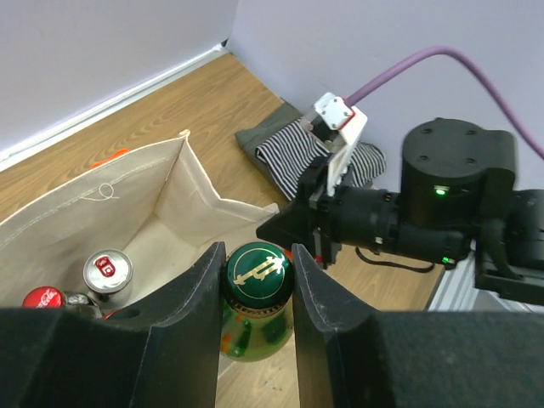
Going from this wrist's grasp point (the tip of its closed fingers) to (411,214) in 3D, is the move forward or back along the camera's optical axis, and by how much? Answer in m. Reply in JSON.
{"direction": "forward", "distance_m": 0.109}

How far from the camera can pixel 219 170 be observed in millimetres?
646

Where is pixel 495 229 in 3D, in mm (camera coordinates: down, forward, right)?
(15, 235, 158)

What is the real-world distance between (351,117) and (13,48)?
44.6 centimetres

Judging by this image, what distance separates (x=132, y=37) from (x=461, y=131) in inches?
21.87

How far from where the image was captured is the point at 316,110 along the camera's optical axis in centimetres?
26.4

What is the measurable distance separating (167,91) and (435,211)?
605mm

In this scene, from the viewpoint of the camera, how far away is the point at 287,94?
2.671 ft

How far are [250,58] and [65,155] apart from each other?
0.484 m

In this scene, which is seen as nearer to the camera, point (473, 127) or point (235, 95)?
point (473, 127)

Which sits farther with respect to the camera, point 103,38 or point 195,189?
point 103,38

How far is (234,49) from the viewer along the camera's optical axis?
2.719 ft

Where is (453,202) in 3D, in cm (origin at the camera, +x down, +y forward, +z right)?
(-0.4, 22.5, 12.2)

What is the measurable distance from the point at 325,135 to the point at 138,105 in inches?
19.66

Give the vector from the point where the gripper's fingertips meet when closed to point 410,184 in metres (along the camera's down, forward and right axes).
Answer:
(-0.035, 0.085, 0.103)

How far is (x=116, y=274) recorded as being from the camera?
0.384 metres

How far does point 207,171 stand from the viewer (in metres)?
0.636

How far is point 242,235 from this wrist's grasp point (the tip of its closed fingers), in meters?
0.272

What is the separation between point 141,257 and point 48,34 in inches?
13.29

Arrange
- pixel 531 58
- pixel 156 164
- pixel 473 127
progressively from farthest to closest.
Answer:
pixel 531 58 → pixel 156 164 → pixel 473 127

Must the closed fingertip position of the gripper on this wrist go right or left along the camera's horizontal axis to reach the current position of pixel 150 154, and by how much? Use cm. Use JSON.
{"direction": "left", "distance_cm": 12.1}

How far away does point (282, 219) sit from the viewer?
35.2 centimetres

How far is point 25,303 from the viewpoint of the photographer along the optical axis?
25.0 centimetres

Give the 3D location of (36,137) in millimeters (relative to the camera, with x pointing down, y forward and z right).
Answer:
(-118, 547, -396)

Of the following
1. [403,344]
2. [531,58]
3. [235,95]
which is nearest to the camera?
[403,344]

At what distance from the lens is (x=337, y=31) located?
2.143 feet

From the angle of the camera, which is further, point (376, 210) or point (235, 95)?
point (235, 95)
